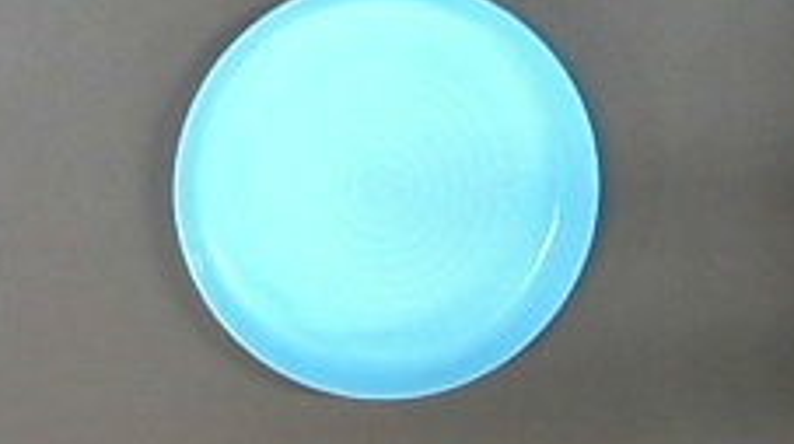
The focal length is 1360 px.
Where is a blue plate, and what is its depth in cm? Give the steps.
Position in the image: (383, 194)
Edges: (176, 187), (599, 187)
Size in pixels = 599 - 176 = 423 px
Actual size ~ 18.5 cm
Depth = focal length * actual size / size in pixels = 1360 * 18.5 / 423 = 59.5 cm
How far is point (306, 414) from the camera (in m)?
0.624
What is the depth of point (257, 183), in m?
0.607
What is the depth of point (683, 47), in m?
0.604
